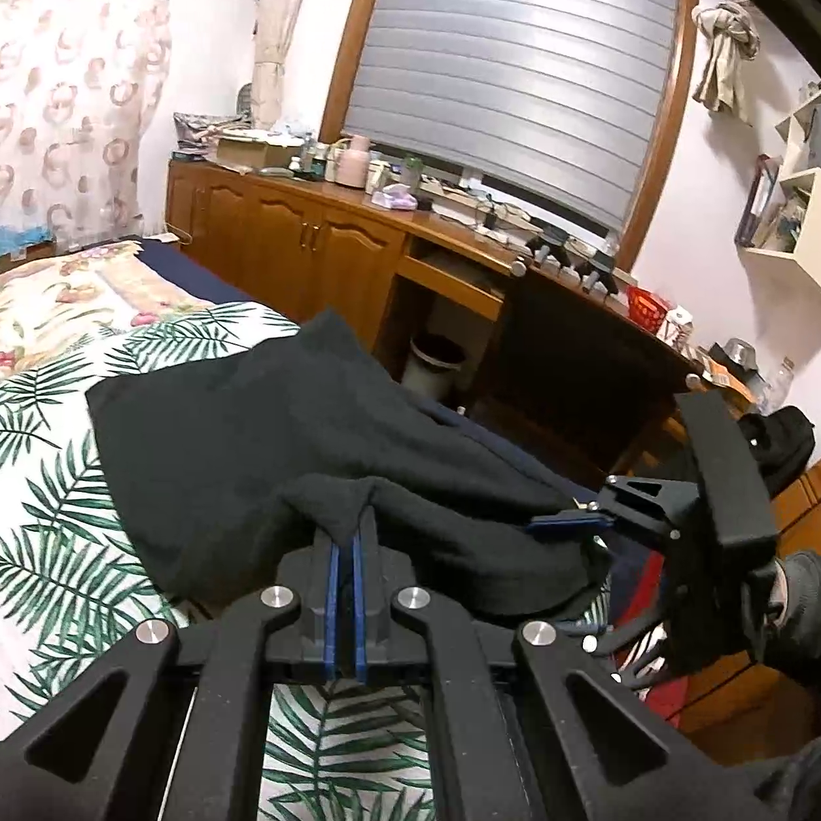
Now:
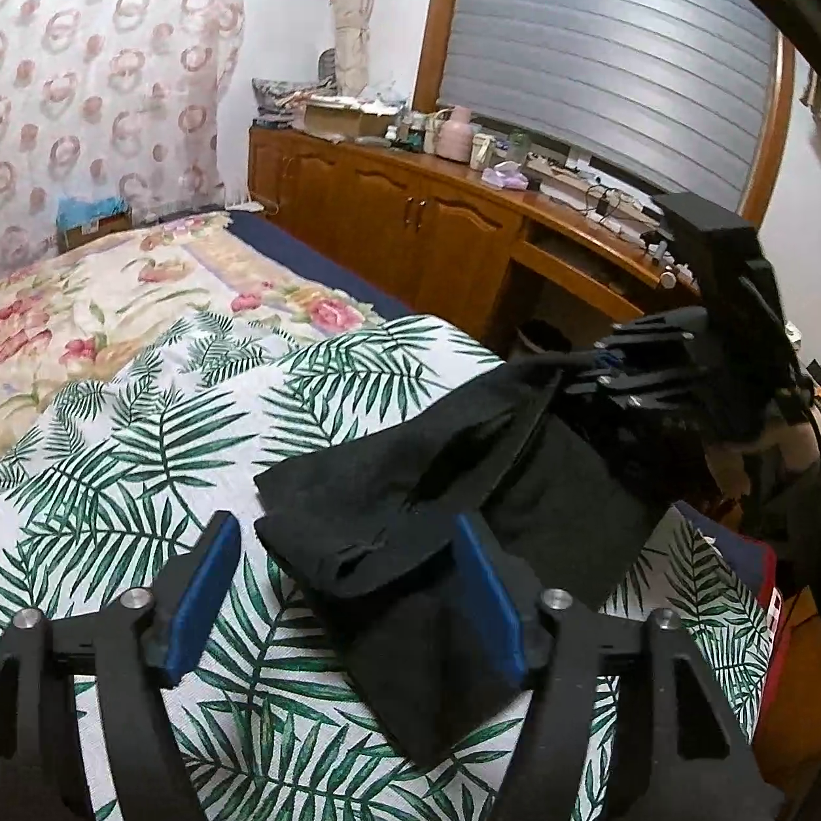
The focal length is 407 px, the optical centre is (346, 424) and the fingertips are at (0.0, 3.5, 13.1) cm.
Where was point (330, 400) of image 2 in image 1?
[150, 354]
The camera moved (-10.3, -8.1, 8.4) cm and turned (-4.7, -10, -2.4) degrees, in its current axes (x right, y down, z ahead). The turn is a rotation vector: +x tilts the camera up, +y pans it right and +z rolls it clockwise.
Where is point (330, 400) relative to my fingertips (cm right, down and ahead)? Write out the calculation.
In image 1: (150, 354)
Lens distortion: too large to triangulate
Estimated depth: about 26.8 cm
Right of the camera = (x - centre x) * depth / focal length = (330 - 346) * 26.8 / 407 = -1.1 cm
Down from the camera = (y - centre y) * depth / focal length = (400 - 424) * 26.8 / 407 = -1.6 cm
From the fingertips = (right, down, depth) - fingertips = (-1.1, -1.6, 26.8) - (0.0, 3.5, 13.1) = (-1.1, -5.1, 13.7) cm
Would the fingertips close on that exact spot? no
